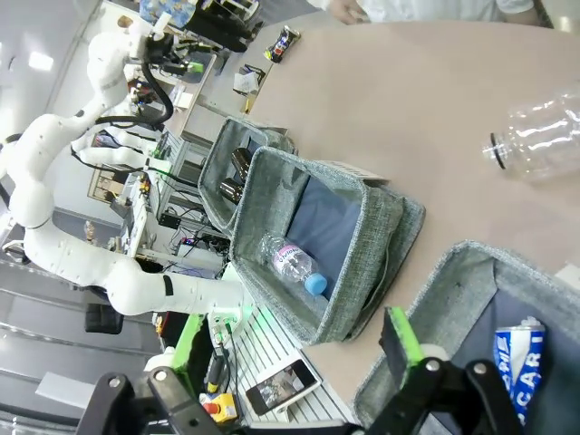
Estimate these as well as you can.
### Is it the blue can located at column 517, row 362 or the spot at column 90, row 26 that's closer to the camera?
blue can located at column 517, row 362

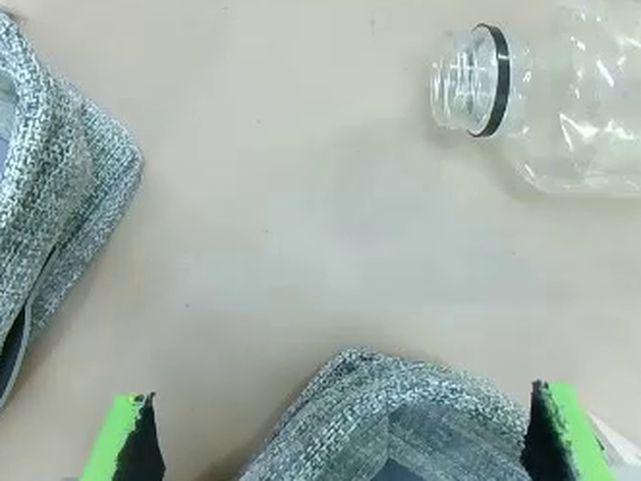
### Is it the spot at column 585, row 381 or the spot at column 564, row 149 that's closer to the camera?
spot at column 564, row 149

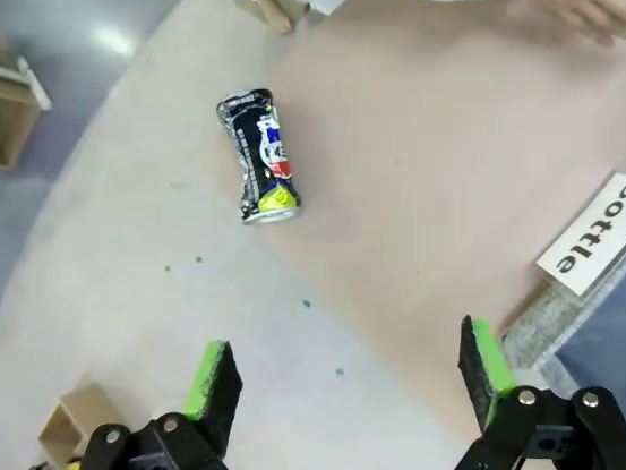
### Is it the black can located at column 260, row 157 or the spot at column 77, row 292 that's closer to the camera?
black can located at column 260, row 157

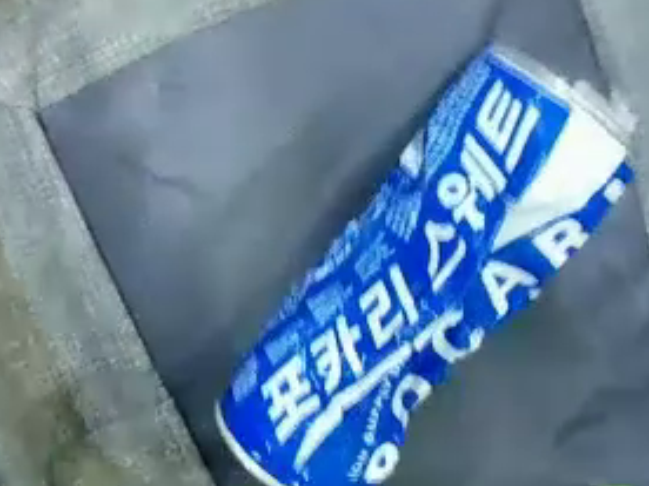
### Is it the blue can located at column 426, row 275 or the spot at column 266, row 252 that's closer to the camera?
blue can located at column 426, row 275

